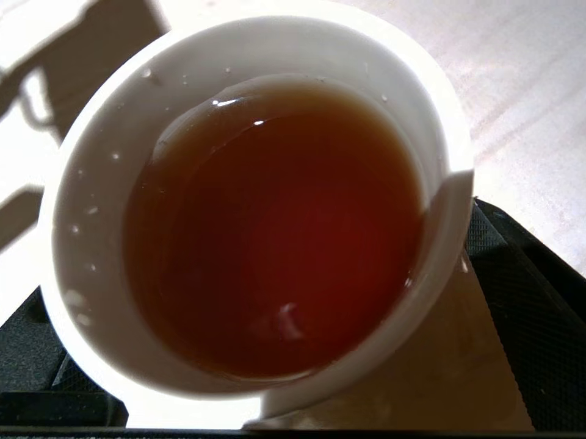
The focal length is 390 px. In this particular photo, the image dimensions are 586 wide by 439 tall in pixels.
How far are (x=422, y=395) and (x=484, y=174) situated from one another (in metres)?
0.085

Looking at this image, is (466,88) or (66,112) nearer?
(466,88)

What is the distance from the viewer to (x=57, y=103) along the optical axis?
0.221 metres

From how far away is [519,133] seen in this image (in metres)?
0.155

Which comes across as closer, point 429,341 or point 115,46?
point 429,341

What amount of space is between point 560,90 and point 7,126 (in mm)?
283

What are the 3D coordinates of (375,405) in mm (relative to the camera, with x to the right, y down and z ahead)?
(29, 65, 138)

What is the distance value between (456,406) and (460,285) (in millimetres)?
41

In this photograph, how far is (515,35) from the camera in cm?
16.7

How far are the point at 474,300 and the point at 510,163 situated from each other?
5.5cm

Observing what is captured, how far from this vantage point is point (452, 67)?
0.169 metres

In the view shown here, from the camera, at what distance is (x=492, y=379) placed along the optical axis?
0.133m

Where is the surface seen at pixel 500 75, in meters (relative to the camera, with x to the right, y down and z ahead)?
(0.085, -0.059, 0.163)

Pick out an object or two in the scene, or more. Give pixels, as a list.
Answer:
- cup [91, 243]

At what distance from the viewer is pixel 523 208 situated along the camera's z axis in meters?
0.146

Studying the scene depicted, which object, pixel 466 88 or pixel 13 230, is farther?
pixel 13 230

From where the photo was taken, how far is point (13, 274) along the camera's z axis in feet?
0.618

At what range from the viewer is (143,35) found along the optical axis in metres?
0.220
